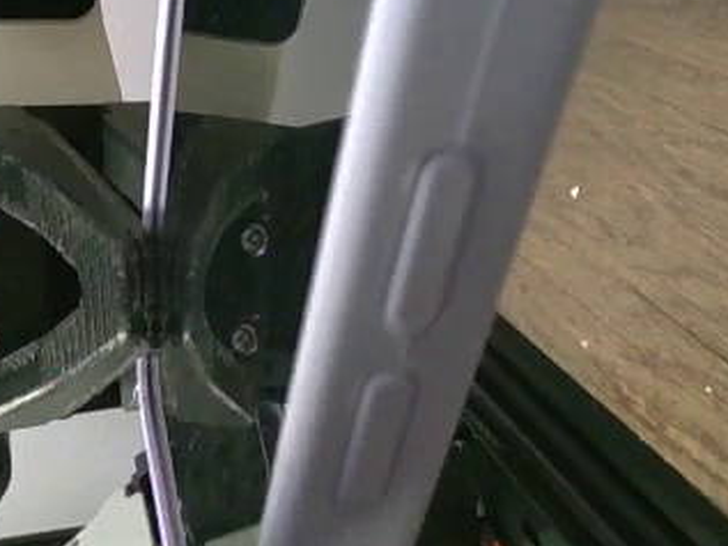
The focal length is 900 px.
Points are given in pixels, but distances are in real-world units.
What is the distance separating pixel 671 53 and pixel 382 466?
9.52 inches

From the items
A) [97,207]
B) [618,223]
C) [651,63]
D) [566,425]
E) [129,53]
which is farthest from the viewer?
[129,53]

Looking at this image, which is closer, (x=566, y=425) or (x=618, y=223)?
(x=618, y=223)

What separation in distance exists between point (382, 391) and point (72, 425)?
66.9 cm

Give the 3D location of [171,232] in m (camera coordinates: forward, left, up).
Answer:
(0.132, 0.029, 0.006)

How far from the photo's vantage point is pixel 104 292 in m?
0.128

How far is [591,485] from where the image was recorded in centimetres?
34.8

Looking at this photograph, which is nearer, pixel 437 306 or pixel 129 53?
pixel 437 306

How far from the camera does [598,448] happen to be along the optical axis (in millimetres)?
343

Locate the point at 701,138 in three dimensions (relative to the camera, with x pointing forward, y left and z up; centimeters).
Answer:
(27.5, -9.5, 3.8)

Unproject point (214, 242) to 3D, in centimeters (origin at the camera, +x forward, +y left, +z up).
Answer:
(12.9, 2.2, 0.5)

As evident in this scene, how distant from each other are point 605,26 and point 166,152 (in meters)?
0.203

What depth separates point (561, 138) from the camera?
1.122 ft

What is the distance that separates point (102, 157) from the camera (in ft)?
0.600

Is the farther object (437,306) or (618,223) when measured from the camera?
(618,223)

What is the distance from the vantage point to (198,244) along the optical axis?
12.9 cm

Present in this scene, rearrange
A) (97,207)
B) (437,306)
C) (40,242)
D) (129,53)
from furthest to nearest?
1. (129,53)
2. (40,242)
3. (97,207)
4. (437,306)

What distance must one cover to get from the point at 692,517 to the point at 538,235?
11.9cm

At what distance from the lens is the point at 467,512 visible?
0.402m

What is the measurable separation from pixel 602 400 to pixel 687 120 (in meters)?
0.106

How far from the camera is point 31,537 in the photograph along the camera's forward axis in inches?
27.91

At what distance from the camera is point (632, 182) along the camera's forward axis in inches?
12.04

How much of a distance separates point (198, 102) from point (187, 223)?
86 millimetres
